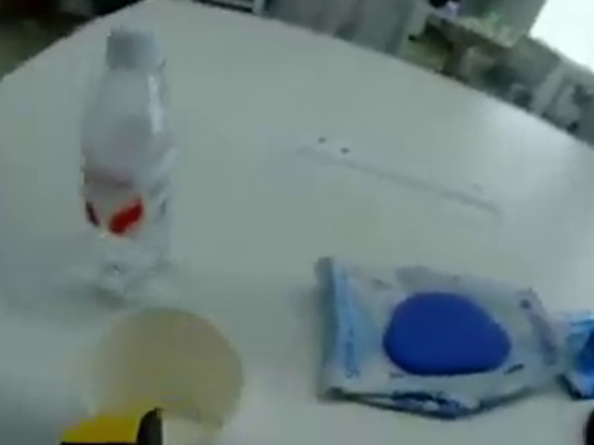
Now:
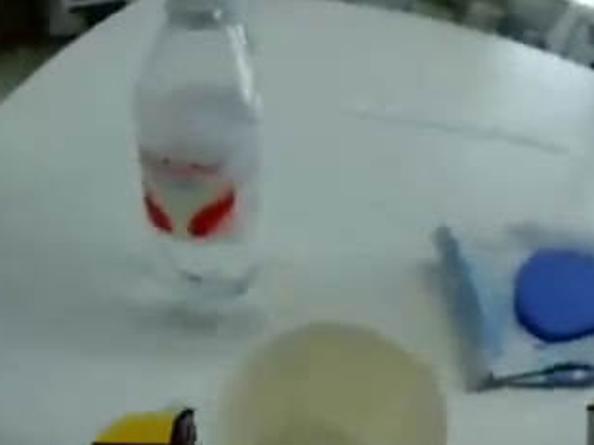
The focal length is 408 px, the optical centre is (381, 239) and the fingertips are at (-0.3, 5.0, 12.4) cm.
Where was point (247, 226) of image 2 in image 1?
[152, 232]
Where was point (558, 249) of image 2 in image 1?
[444, 293]
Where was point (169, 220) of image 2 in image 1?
[96, 217]
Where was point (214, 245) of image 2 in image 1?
[127, 243]
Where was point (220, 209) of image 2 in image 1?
[131, 215]
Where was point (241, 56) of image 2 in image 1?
[156, 100]
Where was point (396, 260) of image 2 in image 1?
[289, 281]
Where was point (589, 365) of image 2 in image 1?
[445, 399]
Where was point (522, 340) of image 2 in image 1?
[381, 366]
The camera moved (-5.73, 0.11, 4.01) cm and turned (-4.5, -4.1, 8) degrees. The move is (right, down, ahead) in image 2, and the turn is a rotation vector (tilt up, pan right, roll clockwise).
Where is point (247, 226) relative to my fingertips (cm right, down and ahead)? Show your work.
Match in image 1: (152, 232)
Lens distortion: too large to triangulate
Depth ≈ 17.7 cm
Right of the camera ≈ -6.1 cm
Down from the camera ≈ -0.6 cm
From the fingertips = (right, down, depth) − fingertips = (-6.1, -0.6, 17.7) − (-0.3, 5.0, 12.4) = (-5.8, -5.6, 5.3) cm
Would the fingertips close on that exact spot? no
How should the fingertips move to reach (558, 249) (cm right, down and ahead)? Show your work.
Match in image 1: (444, 293)
Lens distortion: too large to triangulate
Depth ≈ 29.8 cm
Right of the camera ≈ 13.9 cm
Down from the camera ≈ 0.8 cm
From the fingertips = (right, down, depth) − fingertips = (13.9, 0.8, 29.8) − (-0.3, 5.0, 12.4) = (14.2, -4.2, 17.4) cm
Would the fingertips close on that exact spot? no
